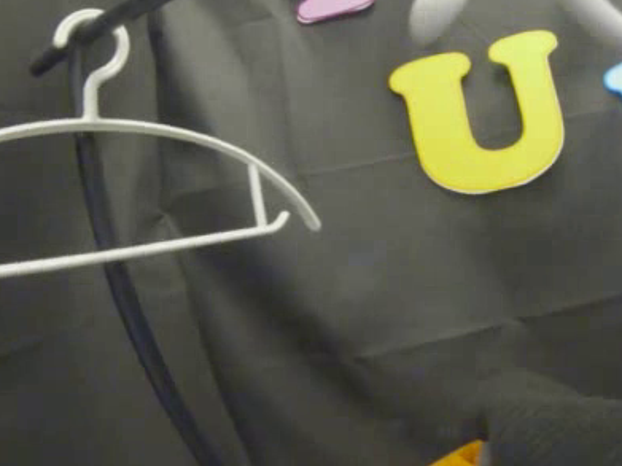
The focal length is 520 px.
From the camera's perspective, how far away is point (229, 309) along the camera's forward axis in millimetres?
989

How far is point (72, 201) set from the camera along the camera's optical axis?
2.745ft

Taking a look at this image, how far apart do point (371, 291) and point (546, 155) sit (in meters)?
0.434

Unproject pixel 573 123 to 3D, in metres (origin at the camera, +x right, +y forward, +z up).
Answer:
(0.474, 0.820, 0.230)

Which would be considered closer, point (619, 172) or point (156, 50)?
point (619, 172)

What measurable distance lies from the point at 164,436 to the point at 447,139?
32.30 inches

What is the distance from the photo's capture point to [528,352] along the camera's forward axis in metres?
0.839

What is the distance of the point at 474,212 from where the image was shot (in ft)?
2.869

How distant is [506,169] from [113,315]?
0.781 m

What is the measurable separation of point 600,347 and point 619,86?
57.3cm

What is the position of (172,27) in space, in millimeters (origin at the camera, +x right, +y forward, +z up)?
(-335, 1004, 474)

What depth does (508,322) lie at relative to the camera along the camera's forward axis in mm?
851

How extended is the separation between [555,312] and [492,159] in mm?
343

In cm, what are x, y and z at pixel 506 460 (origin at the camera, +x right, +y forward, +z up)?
(4.4, 11.2, -6.8)

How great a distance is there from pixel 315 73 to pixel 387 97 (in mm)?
159

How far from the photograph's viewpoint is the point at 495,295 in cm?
85.9

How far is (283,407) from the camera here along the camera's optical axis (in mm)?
963

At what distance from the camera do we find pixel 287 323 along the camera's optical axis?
0.959m

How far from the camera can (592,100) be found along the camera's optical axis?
0.807 m
